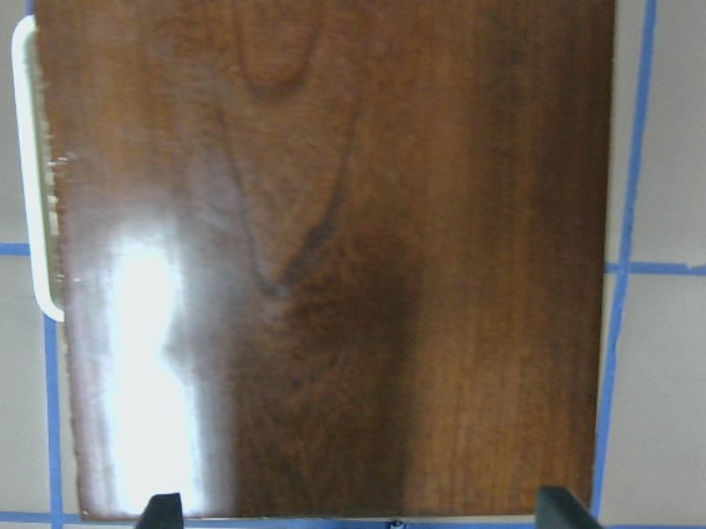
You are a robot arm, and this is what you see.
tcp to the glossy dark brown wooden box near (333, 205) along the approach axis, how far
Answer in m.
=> 0.120 meters
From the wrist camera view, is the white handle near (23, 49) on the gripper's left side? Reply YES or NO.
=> YES
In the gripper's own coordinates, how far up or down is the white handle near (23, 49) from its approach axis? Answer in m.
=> up: 0.170 meters
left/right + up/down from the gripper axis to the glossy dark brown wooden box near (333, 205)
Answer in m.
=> left: 0.002 meters, up: 0.087 meters
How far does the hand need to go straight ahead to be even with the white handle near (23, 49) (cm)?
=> 16.2 centimeters
